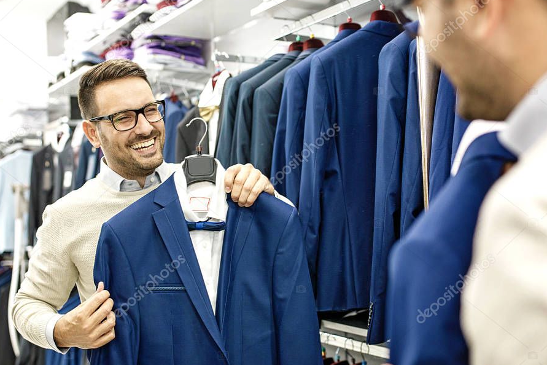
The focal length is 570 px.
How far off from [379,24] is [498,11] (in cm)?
160

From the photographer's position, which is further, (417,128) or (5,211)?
(5,211)

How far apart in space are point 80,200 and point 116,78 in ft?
1.35

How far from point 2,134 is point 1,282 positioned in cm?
161

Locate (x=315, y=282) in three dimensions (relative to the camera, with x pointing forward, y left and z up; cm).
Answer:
(207, -16, -37)

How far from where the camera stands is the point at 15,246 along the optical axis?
3973 mm

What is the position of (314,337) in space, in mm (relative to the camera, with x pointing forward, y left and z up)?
(1512, -108, -413)

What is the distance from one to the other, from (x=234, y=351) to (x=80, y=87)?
103 cm

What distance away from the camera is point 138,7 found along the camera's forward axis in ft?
11.5

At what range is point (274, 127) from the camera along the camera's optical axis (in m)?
2.36

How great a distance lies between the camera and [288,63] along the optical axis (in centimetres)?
248

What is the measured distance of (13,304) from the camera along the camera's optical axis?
5.77 ft

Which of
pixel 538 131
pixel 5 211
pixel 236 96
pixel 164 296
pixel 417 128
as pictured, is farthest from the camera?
pixel 5 211

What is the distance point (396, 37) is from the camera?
191cm

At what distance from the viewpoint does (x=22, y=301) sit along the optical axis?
173 cm

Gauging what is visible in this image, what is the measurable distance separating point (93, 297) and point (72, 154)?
2.73 m

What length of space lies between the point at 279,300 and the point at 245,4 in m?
1.81

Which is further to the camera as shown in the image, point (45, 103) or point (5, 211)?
point (45, 103)

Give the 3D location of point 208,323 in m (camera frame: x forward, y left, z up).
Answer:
(1.42, 0.16, -0.35)

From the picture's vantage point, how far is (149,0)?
10.7 ft

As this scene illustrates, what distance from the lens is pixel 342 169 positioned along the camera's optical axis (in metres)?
2.08

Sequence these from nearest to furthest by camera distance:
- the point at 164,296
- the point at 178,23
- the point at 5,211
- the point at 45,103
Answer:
the point at 164,296 → the point at 178,23 → the point at 5,211 → the point at 45,103

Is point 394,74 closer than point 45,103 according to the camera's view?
Yes
